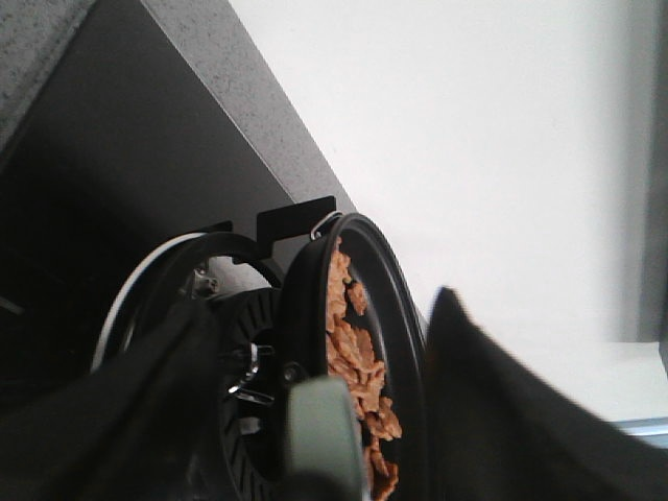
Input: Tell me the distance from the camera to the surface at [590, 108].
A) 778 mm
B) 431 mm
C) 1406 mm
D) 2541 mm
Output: B
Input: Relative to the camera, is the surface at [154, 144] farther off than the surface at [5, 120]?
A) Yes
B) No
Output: A
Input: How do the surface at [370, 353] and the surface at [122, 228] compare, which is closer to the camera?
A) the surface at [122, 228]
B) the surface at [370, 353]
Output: A
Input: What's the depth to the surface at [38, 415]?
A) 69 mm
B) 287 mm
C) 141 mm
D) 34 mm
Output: A
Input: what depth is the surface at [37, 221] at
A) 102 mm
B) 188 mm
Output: B
